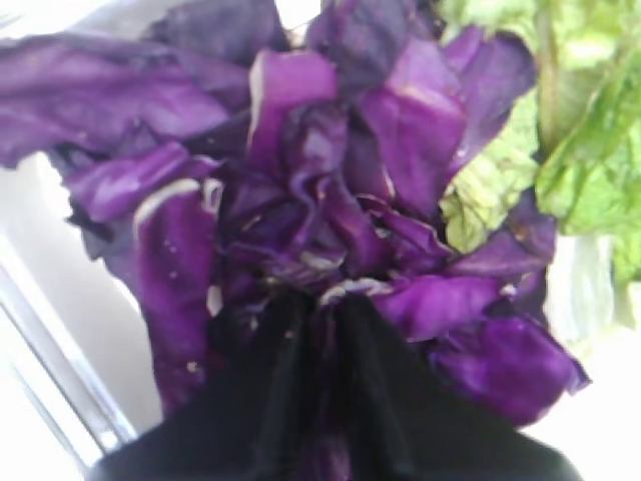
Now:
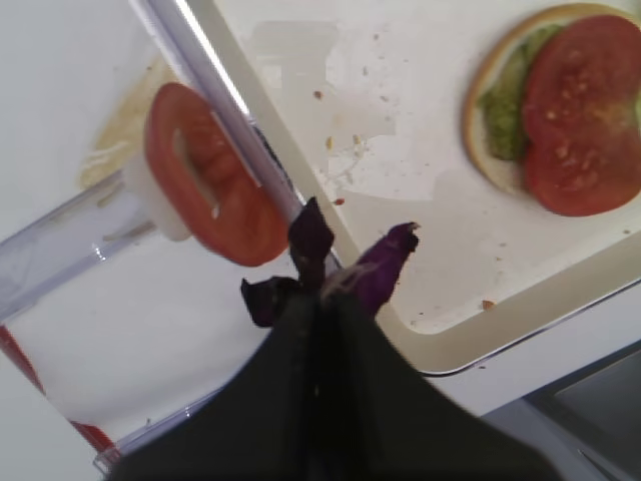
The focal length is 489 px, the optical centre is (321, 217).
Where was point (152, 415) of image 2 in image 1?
out of view
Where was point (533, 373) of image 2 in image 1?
out of view
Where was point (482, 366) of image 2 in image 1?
out of view
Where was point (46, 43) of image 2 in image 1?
out of view
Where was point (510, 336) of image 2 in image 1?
out of view
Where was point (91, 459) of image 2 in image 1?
out of view
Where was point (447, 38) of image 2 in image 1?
out of view
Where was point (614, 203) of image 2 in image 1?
out of view
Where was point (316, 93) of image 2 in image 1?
out of view
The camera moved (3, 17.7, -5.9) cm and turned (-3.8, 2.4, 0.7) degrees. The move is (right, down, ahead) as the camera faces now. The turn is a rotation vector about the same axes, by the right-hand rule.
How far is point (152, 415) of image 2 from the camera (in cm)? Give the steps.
Match in image 1: out of view, so can't triangulate
Estimated depth ≈ 29.6 cm
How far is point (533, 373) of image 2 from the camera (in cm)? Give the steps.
Match in image 1: out of view, so can't triangulate
Estimated depth ≈ 29.4 cm
